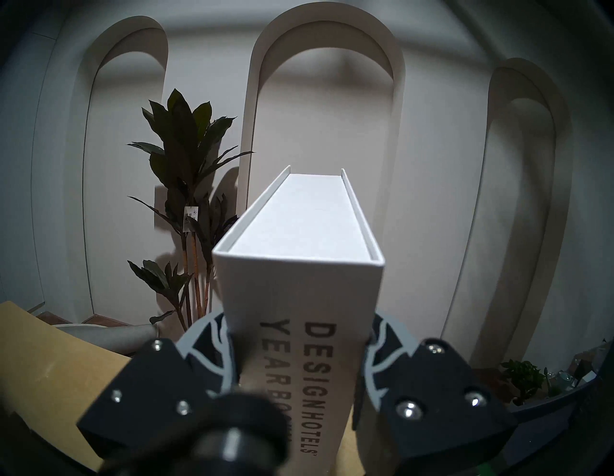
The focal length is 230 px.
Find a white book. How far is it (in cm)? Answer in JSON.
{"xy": [298, 266], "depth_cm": 7.4}
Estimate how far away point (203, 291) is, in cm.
133.7
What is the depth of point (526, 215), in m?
1.329
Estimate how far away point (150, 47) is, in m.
1.268
